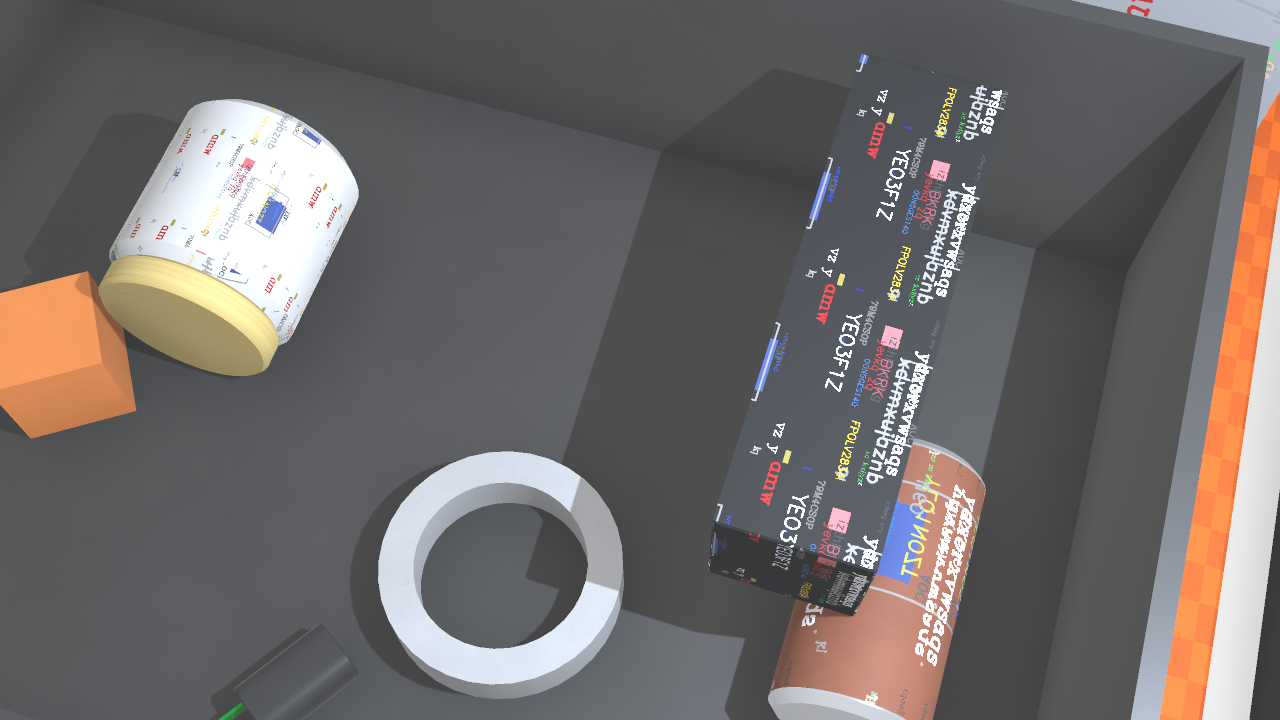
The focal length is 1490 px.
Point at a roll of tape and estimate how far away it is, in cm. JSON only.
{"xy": [471, 494], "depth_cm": 67.0}
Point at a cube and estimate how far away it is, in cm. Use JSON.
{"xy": [61, 357], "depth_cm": 66.8}
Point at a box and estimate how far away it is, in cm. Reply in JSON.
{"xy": [856, 338], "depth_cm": 56.1}
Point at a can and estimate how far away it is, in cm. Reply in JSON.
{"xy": [894, 612], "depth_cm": 59.4}
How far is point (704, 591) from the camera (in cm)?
66.7
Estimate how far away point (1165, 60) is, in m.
0.61
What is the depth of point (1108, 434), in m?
0.66
